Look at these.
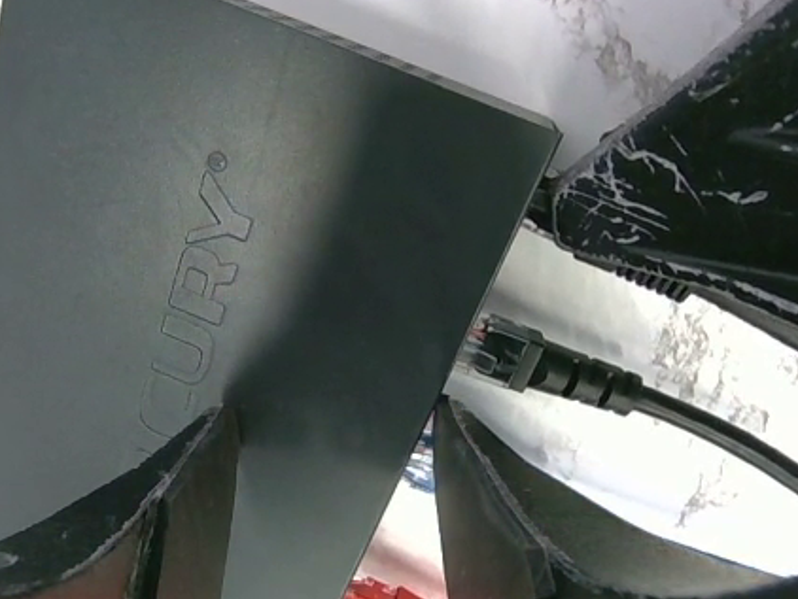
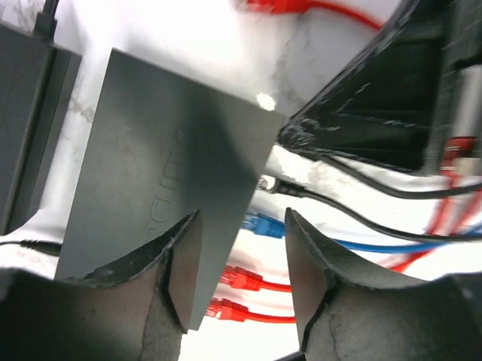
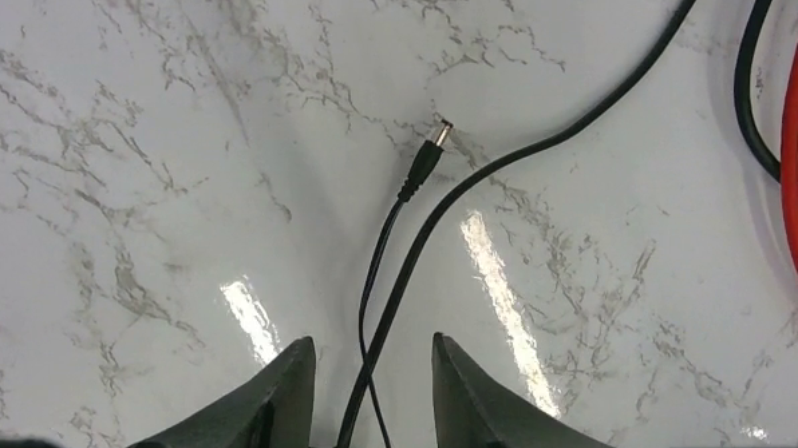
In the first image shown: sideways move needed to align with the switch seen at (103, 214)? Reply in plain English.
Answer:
The side-to-side move that centers the gripper on the switch seen at (103, 214) is 4.3 centimeters left.
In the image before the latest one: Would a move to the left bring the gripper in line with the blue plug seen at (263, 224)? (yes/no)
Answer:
no
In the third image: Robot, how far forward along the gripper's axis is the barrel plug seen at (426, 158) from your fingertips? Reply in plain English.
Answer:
In the gripper's forward direction, the gap from the tips to the barrel plug seen at (426, 158) measures 8.5 centimeters.
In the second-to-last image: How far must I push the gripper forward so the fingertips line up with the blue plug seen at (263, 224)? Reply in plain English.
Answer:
Along where the gripper points, the separation between its tips and the blue plug seen at (263, 224) is 2.4 centimeters.
